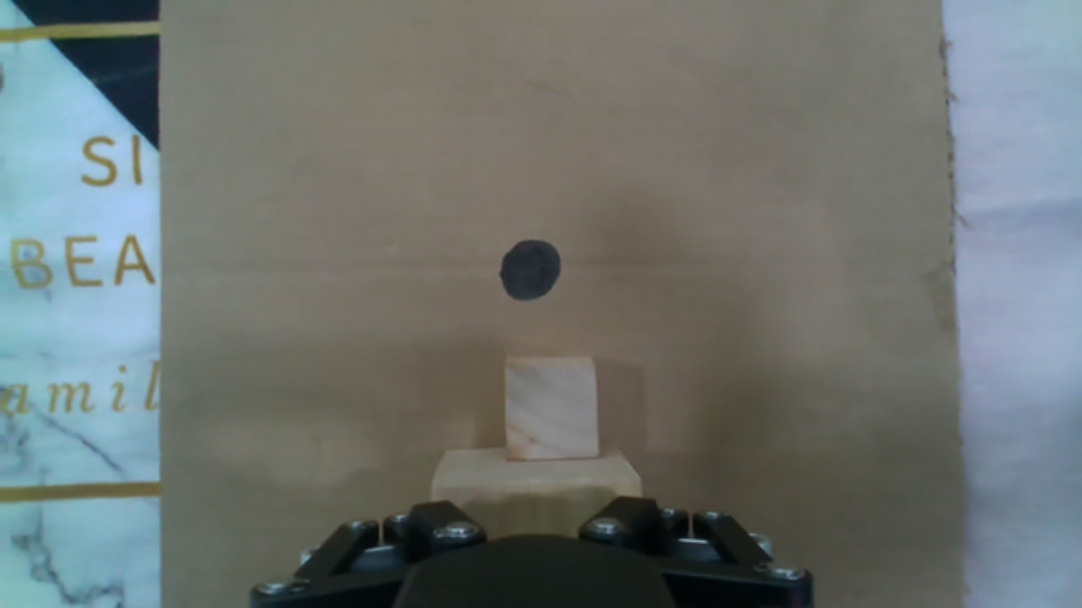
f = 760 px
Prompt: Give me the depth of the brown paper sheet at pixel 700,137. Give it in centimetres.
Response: The depth is 28.0 cm.

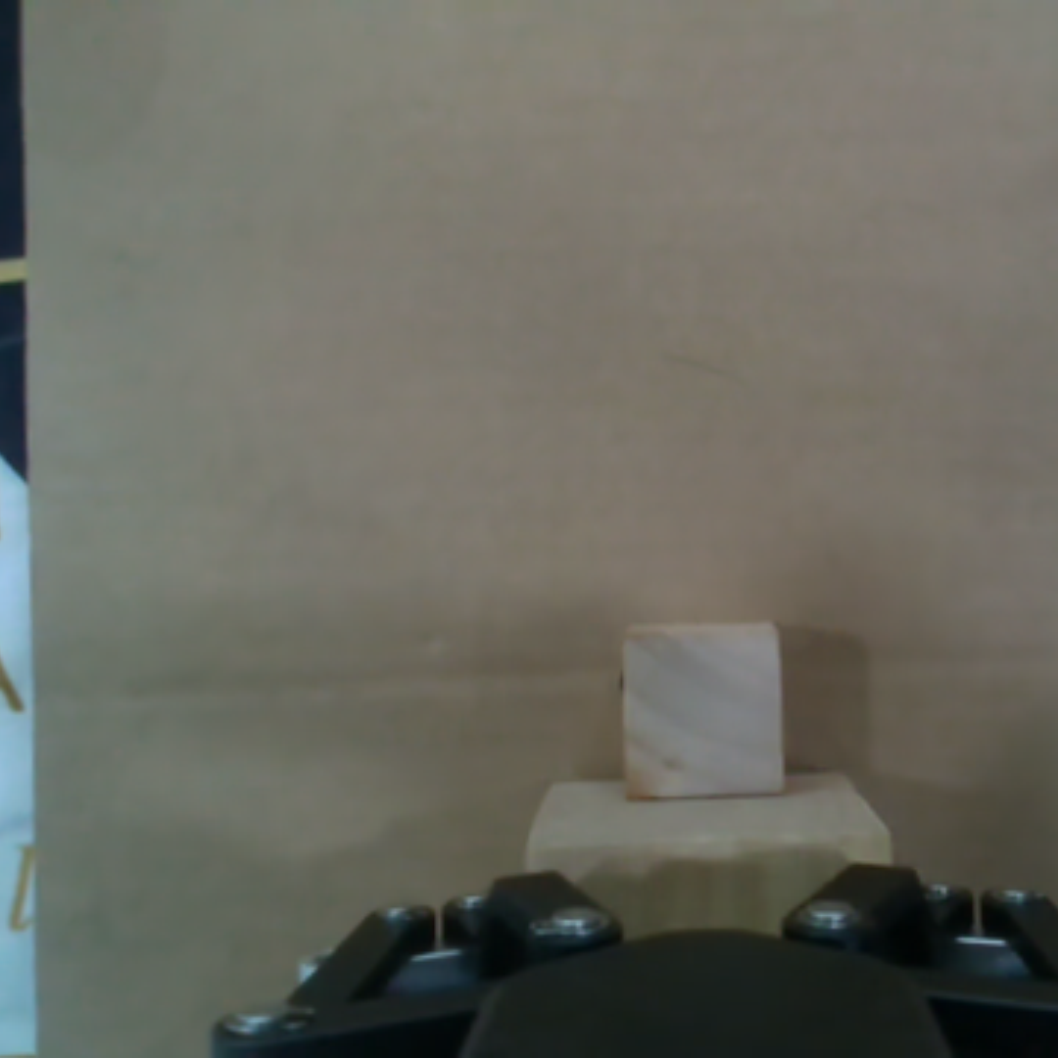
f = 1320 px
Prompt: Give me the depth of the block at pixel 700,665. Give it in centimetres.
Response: The depth is 21.5 cm.

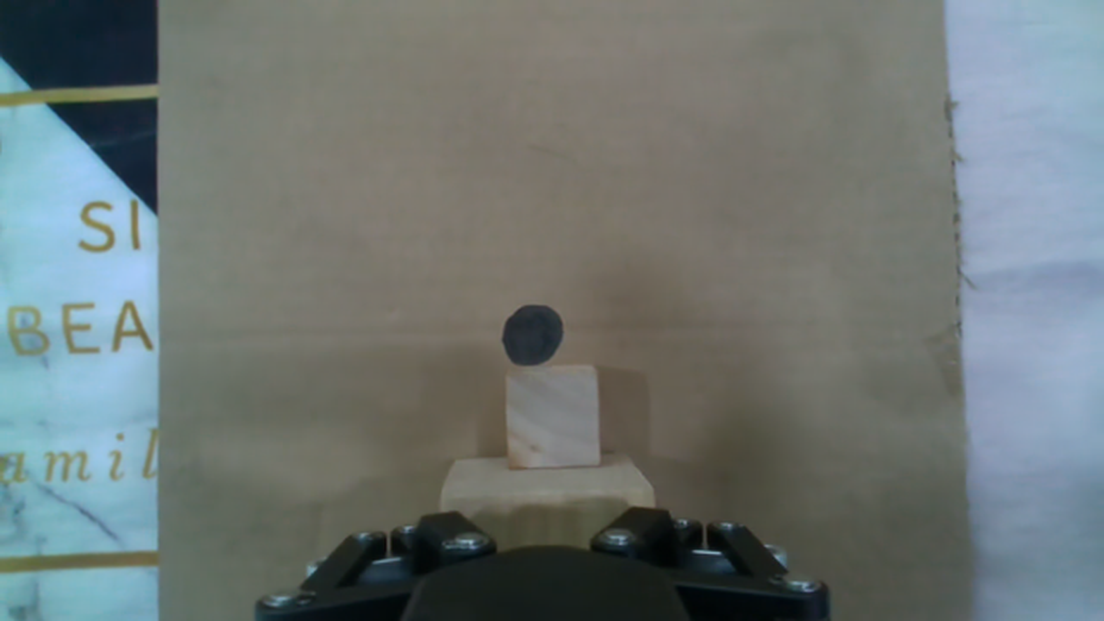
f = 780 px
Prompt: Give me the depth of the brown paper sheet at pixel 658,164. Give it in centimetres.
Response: The depth is 28.4 cm.

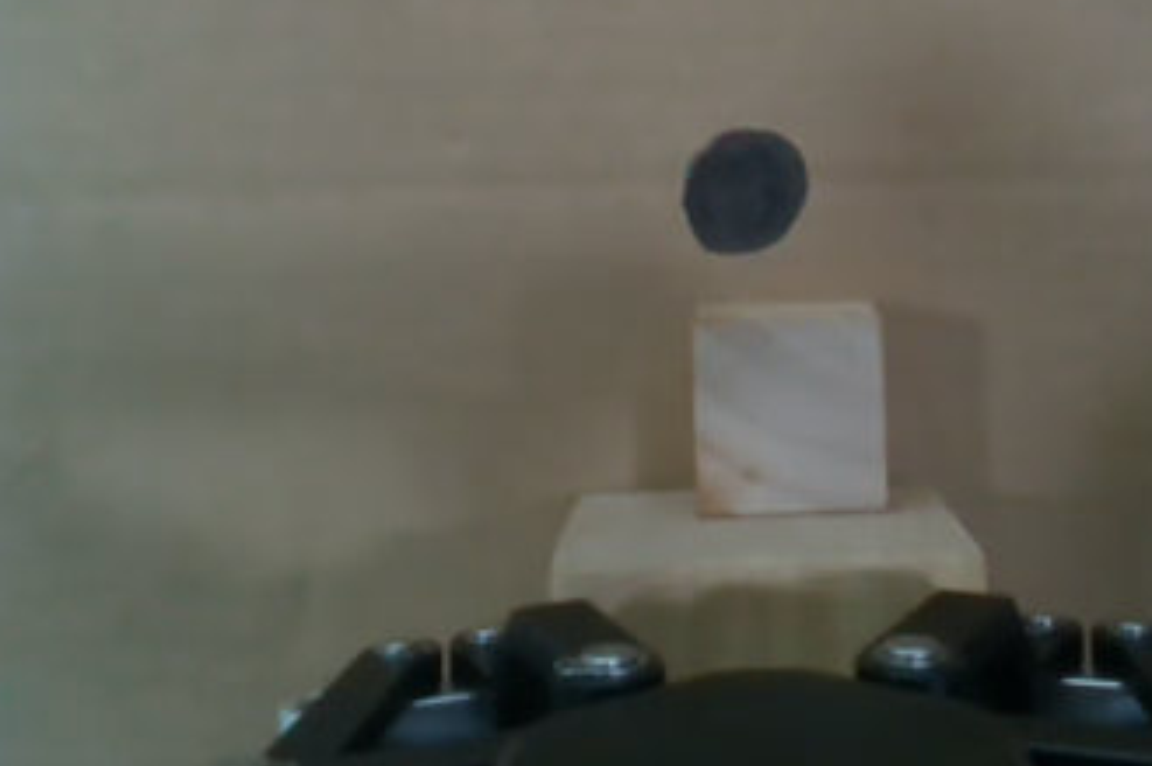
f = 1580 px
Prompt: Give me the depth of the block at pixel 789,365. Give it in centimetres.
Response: The depth is 20.1 cm.

